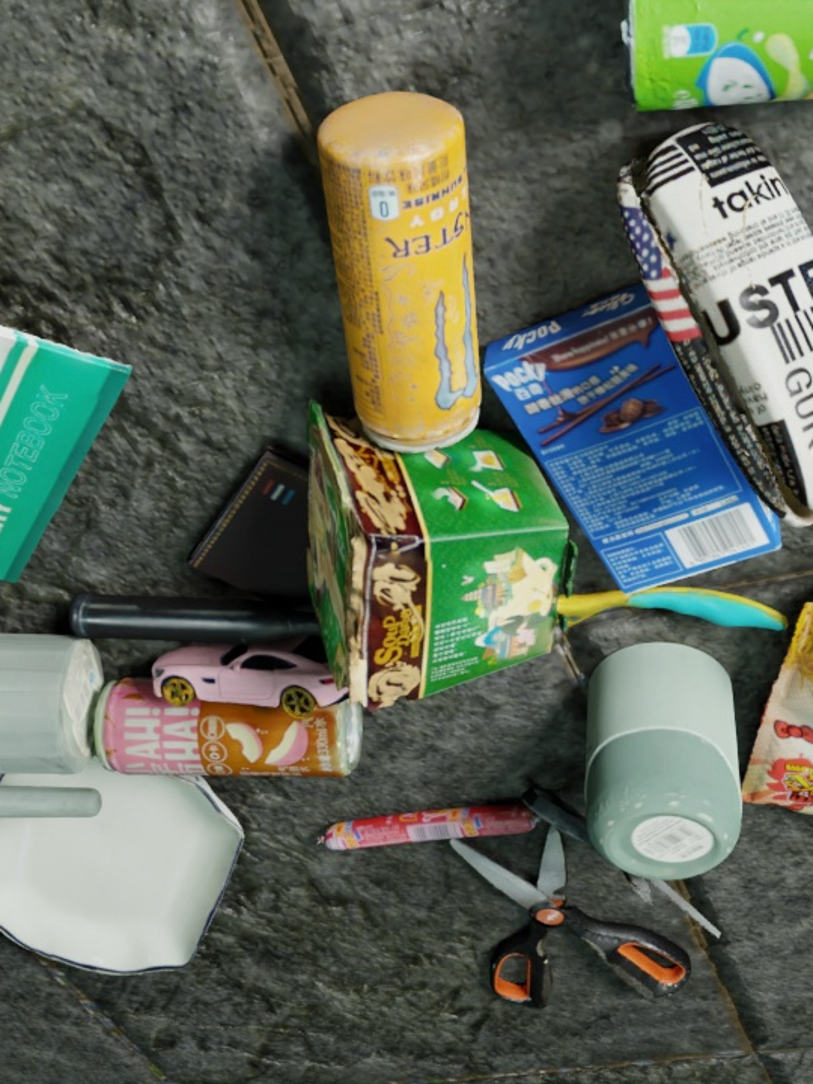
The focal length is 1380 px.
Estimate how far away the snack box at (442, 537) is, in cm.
65.6
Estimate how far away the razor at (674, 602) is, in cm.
72.6
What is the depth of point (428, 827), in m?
0.88
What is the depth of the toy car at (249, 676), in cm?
76.2
